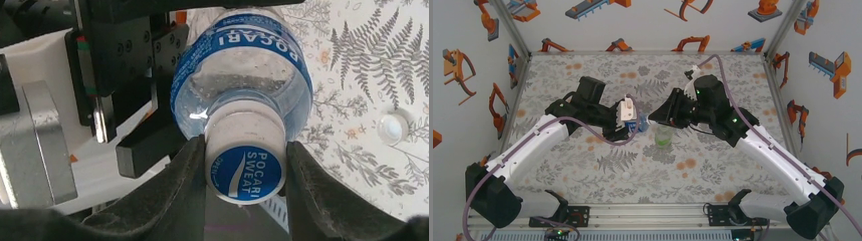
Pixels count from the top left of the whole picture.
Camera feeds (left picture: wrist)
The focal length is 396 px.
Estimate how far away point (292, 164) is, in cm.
11.4
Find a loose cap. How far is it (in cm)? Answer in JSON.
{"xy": [393, 127], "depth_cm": 40.6}
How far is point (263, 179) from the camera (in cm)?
13.5
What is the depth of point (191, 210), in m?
0.083
